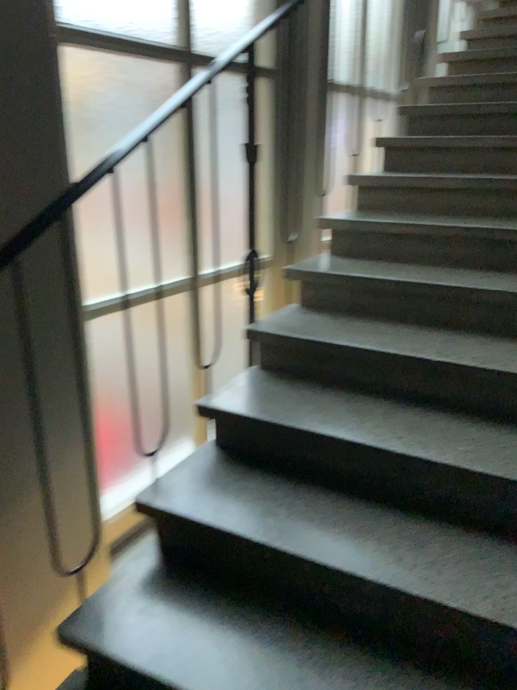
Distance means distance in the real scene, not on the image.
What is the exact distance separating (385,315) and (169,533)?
1.06 metres

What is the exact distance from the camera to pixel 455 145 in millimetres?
2727

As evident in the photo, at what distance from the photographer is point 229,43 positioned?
236 centimetres

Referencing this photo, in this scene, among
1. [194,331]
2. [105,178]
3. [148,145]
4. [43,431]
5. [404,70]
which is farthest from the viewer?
[404,70]

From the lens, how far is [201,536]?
4.76ft

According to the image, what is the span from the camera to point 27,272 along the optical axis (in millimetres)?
1502

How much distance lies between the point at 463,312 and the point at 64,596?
60.2 inches

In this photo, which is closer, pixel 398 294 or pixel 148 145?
pixel 398 294

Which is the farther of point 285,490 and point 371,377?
point 371,377

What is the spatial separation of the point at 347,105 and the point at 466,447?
5.92 feet

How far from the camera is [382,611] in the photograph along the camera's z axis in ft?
4.24

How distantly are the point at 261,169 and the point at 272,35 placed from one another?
1.90ft

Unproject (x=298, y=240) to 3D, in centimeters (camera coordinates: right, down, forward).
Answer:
(19, -46, 269)

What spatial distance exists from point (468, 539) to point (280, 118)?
177cm

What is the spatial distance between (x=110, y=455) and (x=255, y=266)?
988 millimetres

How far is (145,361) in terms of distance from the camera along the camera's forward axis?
2.47 meters

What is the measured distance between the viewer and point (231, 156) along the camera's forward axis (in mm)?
2699

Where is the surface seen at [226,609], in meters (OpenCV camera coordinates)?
(-0.07, 0.65, 1.38)

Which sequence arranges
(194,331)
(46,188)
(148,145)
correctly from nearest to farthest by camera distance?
(46,188)
(148,145)
(194,331)

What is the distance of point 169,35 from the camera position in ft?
7.23

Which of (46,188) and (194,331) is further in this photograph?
(194,331)

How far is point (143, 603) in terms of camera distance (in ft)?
4.59

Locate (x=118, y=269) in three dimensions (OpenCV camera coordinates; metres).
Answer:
(-0.51, -0.25, 2.12)
